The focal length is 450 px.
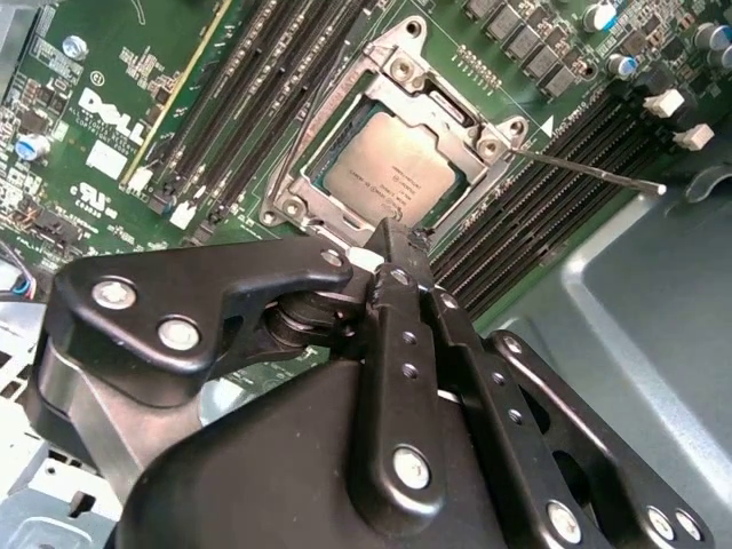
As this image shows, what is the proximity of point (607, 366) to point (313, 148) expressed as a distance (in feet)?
0.457

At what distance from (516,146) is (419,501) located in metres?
0.159

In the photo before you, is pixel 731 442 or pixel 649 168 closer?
pixel 731 442

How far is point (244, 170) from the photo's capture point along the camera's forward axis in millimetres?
186

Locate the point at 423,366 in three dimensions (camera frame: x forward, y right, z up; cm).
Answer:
(8.6, 1.1, -1.8)

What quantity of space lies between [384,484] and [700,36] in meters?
0.196

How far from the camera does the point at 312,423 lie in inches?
2.76

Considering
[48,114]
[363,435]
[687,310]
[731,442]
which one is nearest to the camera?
[363,435]

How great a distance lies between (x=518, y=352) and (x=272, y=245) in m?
0.067

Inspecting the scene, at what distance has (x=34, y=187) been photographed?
7.51 inches

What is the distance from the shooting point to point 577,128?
0.582ft

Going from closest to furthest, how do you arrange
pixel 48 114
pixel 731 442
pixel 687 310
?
pixel 731 442, pixel 687 310, pixel 48 114

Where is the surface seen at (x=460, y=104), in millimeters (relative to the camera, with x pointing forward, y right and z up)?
(174, 37, 65)

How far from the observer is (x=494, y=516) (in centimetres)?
6.9

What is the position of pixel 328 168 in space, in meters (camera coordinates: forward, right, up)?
(0.184, -0.014, 0.042)

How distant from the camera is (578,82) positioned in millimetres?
173

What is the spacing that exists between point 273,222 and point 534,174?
113 mm

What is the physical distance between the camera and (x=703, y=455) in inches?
4.94

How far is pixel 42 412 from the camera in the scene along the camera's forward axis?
0.075 meters

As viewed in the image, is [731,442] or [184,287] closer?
[184,287]

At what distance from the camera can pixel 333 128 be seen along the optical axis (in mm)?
178

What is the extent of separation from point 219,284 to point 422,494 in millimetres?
50

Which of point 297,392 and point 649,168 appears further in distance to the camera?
point 649,168
